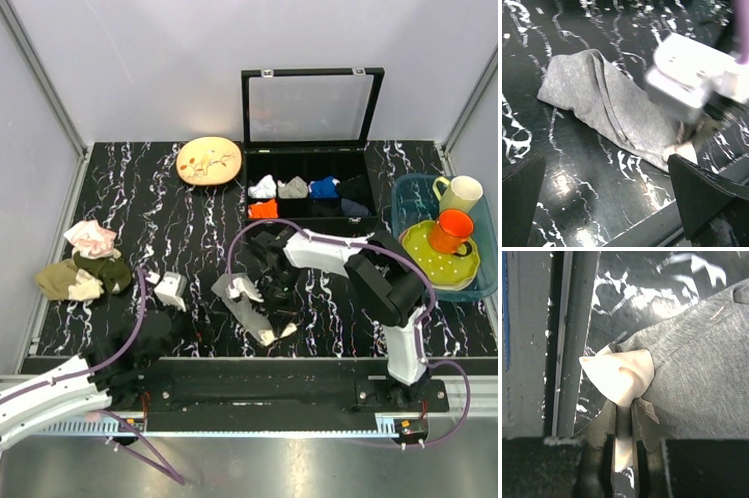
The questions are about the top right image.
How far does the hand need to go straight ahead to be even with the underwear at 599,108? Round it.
approximately 10 centimeters
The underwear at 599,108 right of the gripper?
no
